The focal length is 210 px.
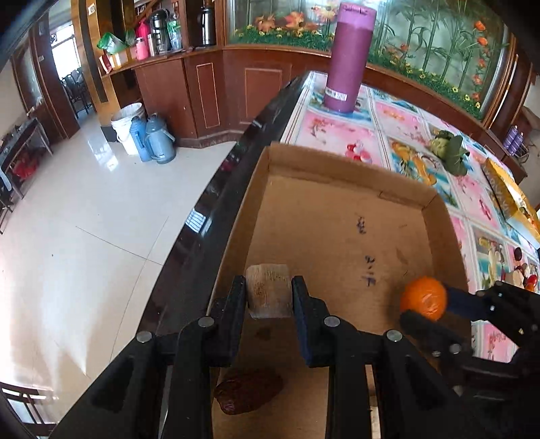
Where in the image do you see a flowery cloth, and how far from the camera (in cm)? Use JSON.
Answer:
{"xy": [398, 135], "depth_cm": 30.2}

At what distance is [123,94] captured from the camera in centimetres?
115.3

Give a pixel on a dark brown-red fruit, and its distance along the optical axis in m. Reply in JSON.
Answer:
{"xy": [248, 393], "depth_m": 0.094}

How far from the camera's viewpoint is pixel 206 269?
0.540 feet

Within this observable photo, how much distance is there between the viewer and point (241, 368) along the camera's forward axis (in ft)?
0.391

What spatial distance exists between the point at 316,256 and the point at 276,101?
1.012ft

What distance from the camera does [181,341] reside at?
6.3 cm

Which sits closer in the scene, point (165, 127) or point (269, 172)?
point (269, 172)

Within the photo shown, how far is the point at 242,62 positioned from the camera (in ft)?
3.042

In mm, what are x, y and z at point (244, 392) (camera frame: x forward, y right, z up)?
(94, -14, -98)

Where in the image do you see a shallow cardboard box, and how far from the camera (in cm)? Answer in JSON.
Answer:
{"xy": [338, 216], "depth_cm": 19.0}

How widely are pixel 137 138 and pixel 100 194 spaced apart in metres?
0.512

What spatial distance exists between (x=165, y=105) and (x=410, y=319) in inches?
61.18

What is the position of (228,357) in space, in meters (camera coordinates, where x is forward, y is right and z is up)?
(0.064, -0.015, -0.047)

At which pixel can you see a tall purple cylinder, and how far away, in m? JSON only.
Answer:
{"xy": [349, 57], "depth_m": 0.234}

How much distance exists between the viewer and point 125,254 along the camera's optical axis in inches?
37.20

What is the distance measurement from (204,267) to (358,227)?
14.4 centimetres

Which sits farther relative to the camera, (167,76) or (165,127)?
(165,127)

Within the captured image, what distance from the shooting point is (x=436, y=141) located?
0.867 feet

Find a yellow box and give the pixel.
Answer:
(506,192)

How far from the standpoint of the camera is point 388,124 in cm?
32.2
